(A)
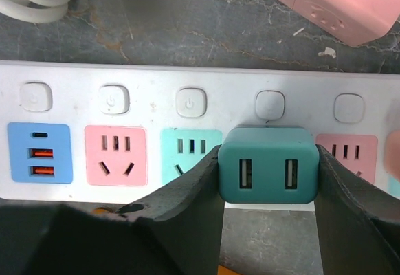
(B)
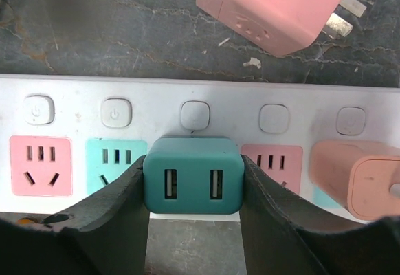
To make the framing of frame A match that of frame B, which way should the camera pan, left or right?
Right.

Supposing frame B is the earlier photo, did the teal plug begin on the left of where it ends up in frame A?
Yes.

